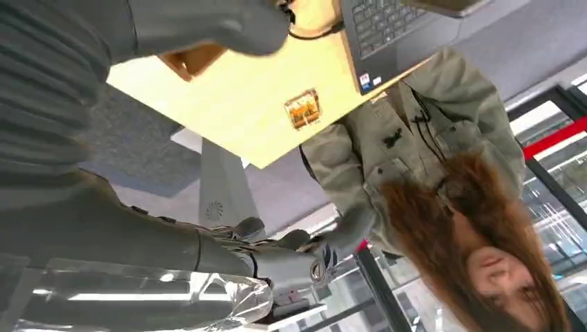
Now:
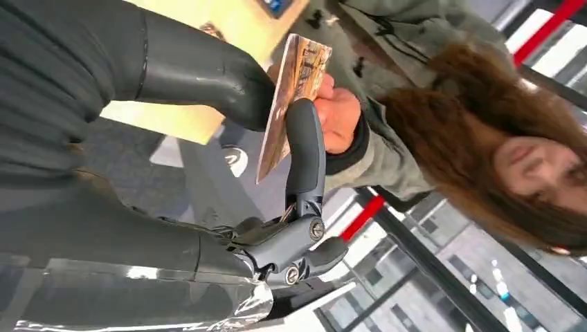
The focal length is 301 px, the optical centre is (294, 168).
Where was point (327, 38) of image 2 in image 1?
[380, 106]
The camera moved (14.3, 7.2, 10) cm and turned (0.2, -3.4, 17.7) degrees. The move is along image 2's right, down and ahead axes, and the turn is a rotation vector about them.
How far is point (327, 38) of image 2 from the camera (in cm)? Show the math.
Same point in image 1: (380, 106)
Lens distortion: small
Corrected for the turn = (380, 106) rotated by (-0.2, 3.4, -17.7) degrees = (376, 80)
Parallax in x = 376 − 327 = 49 px
Pixels from centre = 376 − 294 = 82 px
Depth = (focal length × move right − pixels from centre × move ahead) / parallax = (301 × 14.3 − 82 × 10) / 49 = (4304.3 − 820) / 49 = 3484.3 / 49 = 71.1 cm
